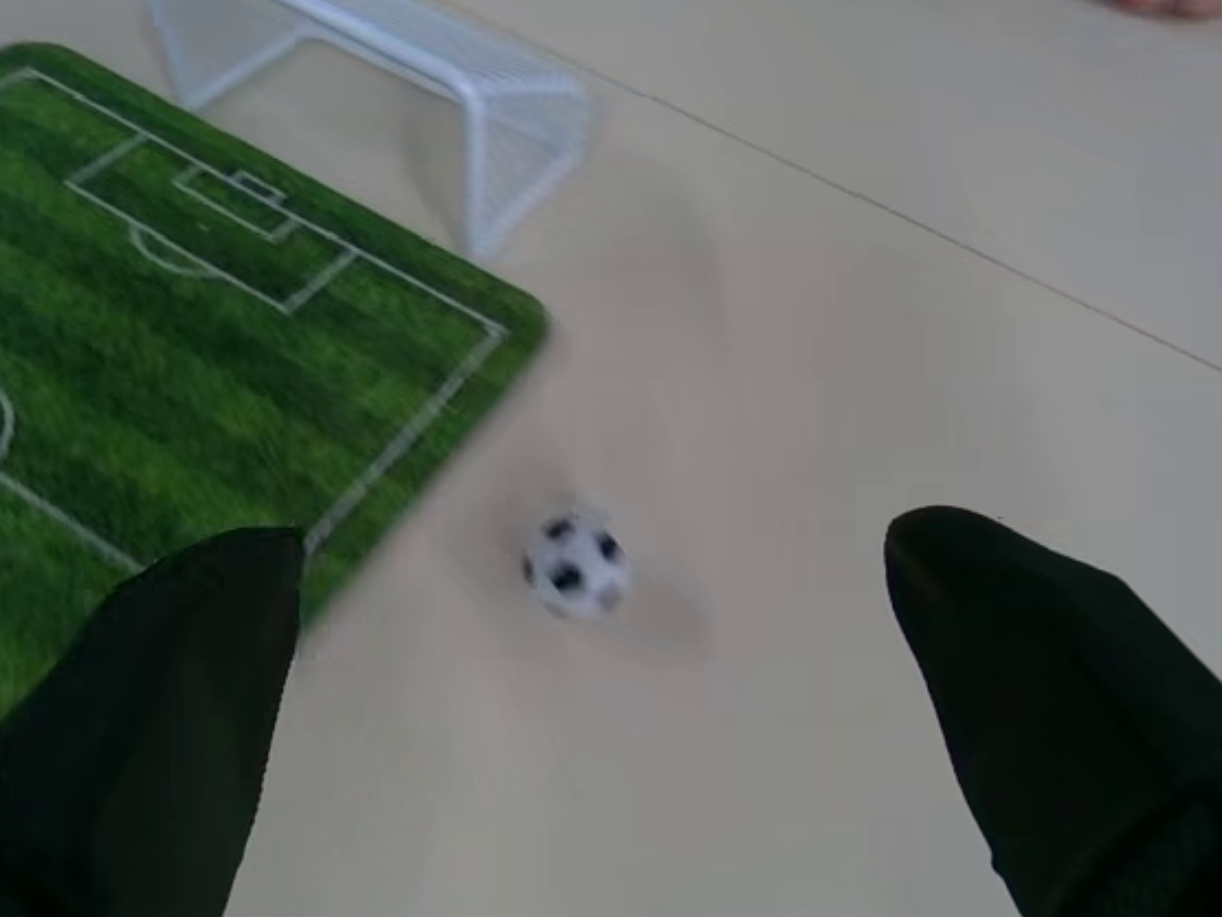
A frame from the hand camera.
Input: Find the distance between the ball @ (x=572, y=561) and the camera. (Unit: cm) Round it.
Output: Approx. 18 cm.
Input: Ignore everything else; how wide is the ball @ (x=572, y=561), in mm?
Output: Approx. 21 mm.
